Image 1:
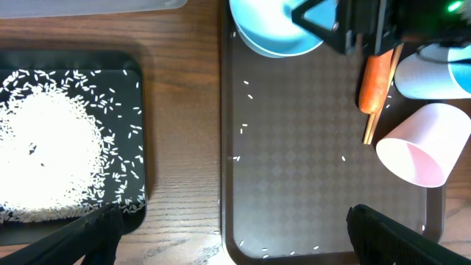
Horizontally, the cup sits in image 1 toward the right.
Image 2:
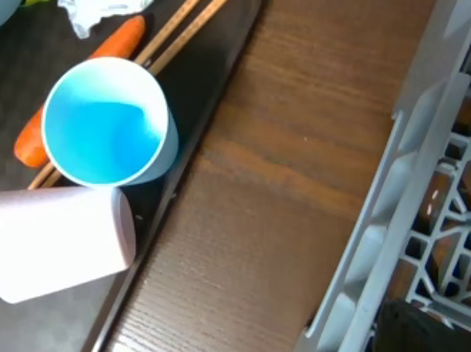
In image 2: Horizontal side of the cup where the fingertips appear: right
